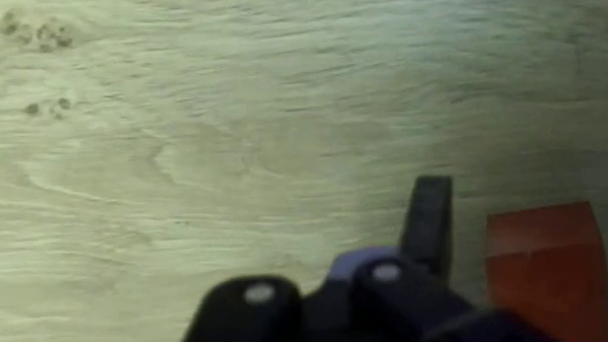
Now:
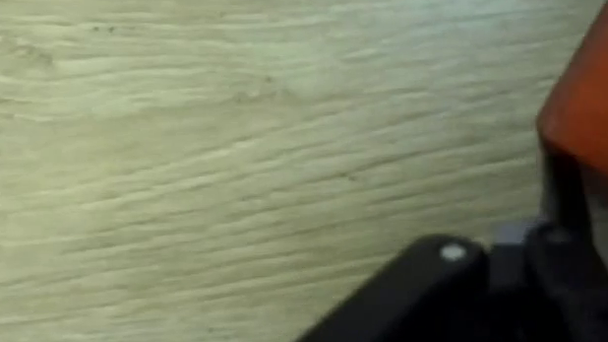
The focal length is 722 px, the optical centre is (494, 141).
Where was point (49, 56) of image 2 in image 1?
[148, 237]
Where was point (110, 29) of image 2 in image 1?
[188, 222]
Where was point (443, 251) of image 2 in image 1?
on the gripper
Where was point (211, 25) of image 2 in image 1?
[251, 222]
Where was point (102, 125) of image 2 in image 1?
[183, 279]
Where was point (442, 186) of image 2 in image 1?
hidden
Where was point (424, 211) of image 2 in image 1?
hidden
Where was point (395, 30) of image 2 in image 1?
[368, 228]
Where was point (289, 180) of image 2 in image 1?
hidden
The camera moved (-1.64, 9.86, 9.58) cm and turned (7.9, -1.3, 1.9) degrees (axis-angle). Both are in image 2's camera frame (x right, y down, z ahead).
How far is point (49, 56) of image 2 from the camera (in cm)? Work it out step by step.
Same point in image 1: (148, 237)
Lens distortion: small
With the camera's turn undone = (148, 237) rotated by (-7.9, 1.3, -1.9) degrees = (163, 351)
Parallax in y = 351 - 56 = 295 px
Pixels from centre = 351 - 141 = 210 px
Depth = (focal length · move down - pixels from centre · move ahead) / parallax = (722 · 9.86 - 210 · 9.58) / 295 = (7118.92 - 2011.8) / 295 = 5107.12 / 295 = 17.3 cm
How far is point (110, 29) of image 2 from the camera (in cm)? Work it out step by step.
Same point in image 1: (188, 222)
Lens distortion: small
With the camera's turn undone = (188, 222) rotated by (-7.9, 1.3, -1.9) degrees = (204, 334)
Parallax in y = 334 - 29 = 305 px
Pixels from centre = 334 - 141 = 193 px
Depth = (focal length · move down - pixels from centre · move ahead) / parallax = (722 · 9.86 - 193 · 9.58) / 305 = (7118.92 - 1848.94) / 305 = 5269.98 / 305 = 17.3 cm
